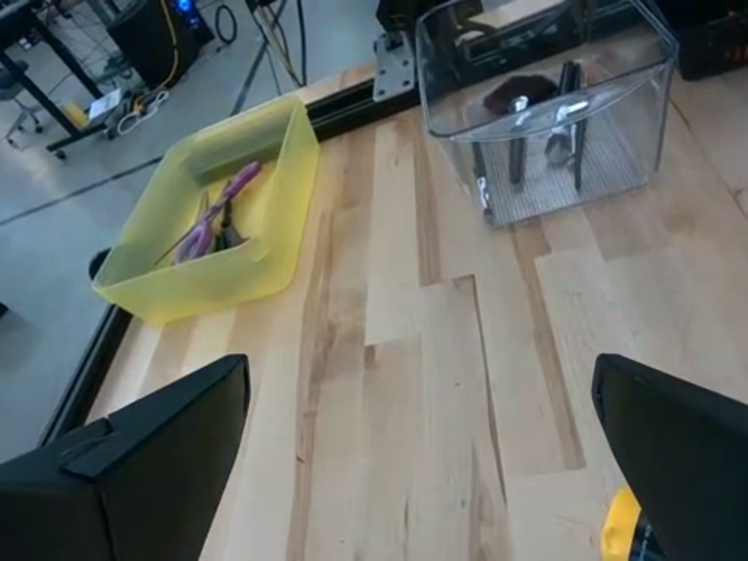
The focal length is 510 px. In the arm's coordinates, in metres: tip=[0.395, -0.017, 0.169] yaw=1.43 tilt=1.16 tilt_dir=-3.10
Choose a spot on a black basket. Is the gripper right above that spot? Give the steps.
Black basket: at (734, 33)
Spot straight below the gripper: below the image
Error right in the image ~ 0.225 m
Error up in the image ~ 0.341 m
Image right, in the arm's axes = (cos(yaw), sin(yaw)) = (cos(1.43), sin(1.43)) = (0.140, 0.990)
Image up, in the arm's axes = (-sin(yaw), cos(yaw)) = (-0.990, 0.140)
Move = error right * image right + error up * image up = 0.225 * (0.140, 0.990) + 0.341 * (-0.990, 0.140) = (-0.306, 0.270) m
Target = tip + move = (0.395, -0.017) + (-0.306, 0.270) = (0.089, 0.253) m
Distance to move = sqrt((-0.306)**2 + 0.270**2) = 0.408 m
Lined up (within 0.02 m)? 0.408 >= 0.02, so no
